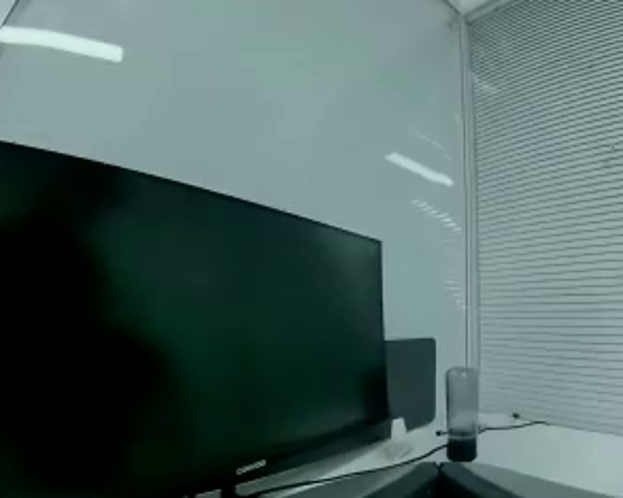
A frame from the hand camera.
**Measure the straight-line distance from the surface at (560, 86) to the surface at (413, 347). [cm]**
95.3 cm

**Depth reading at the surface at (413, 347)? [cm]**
72.0 cm

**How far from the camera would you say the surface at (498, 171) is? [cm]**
95.9 cm

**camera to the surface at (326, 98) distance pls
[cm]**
76.9 cm

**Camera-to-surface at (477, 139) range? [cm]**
106.0 cm

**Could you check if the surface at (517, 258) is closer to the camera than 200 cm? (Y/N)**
Y

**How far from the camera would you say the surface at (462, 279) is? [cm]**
93.3 cm

